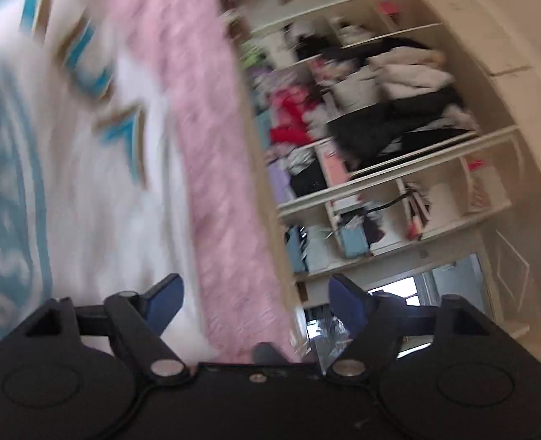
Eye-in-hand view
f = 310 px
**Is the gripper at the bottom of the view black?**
Yes, mostly black.

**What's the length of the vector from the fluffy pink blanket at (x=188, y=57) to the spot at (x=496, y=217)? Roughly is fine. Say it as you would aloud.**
Two hundred eighty-nine centimetres

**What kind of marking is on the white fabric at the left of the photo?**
It has blue and brownish V-shaped or angular markings.

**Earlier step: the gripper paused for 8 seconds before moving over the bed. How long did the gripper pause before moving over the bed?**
8 seconds

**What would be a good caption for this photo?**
A gripper reaches over a bed beside open shelves of clothes.

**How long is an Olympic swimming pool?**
50 metres

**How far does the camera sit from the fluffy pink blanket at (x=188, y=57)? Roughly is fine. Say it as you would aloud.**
Forty-one centimetres

